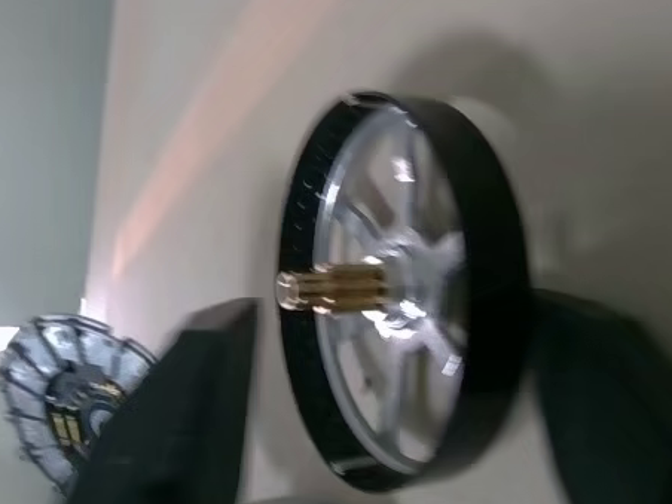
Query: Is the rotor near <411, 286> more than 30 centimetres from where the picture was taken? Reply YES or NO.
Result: NO.
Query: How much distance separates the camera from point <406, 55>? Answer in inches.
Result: Roughly 6 inches.
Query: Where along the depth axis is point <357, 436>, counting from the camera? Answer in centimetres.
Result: Roughly 15 centimetres.
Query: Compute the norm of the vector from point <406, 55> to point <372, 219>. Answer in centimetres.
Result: Roughly 4 centimetres.
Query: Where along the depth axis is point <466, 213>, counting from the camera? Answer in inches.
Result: Roughly 4 inches.
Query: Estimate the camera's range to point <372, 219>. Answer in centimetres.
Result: Roughly 14 centimetres.
